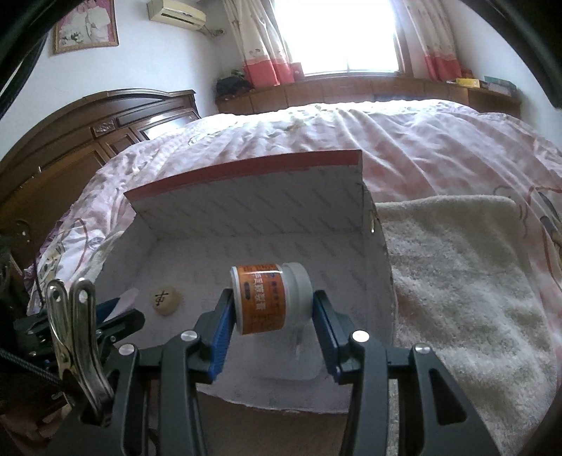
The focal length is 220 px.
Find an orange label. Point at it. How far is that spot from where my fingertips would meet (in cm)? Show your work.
Where the fingertips would meet: pixel (273, 299), depth ≈ 12.9 cm
Orange label: pixel (262, 290), depth ≈ 10.7 cm
Forward = object depth − fingertip depth = 10.7 − 12.9 = -2.2 cm
Right of the fingertips ≈ -0.6 cm
Down from the fingertips ≈ -1.1 cm
Distance = √(forward² + right² + down²) = √((-2.2)² + (-0.6)² + (-1.1)²) = 2.5 cm
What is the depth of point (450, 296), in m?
0.127
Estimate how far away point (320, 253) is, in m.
0.195
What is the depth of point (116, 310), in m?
0.154
